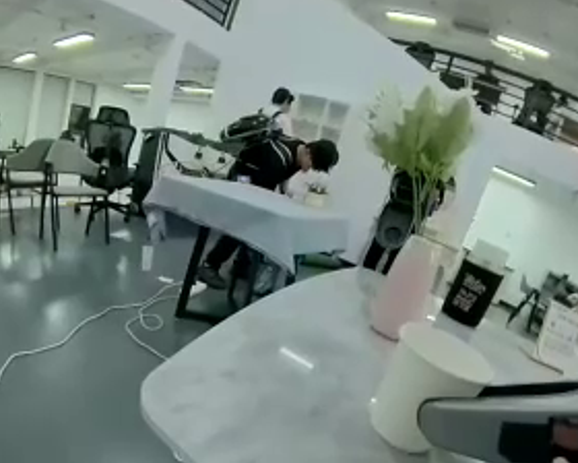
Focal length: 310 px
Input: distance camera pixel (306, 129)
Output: It's 3.88 m away.
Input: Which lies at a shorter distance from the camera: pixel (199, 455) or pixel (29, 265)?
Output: Pixel (199, 455), by the look of it.
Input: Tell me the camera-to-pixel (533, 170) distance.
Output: 4.08 m or so.
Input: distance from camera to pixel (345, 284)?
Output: Looks like 0.54 m.
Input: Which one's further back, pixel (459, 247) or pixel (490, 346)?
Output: It's pixel (459, 247).
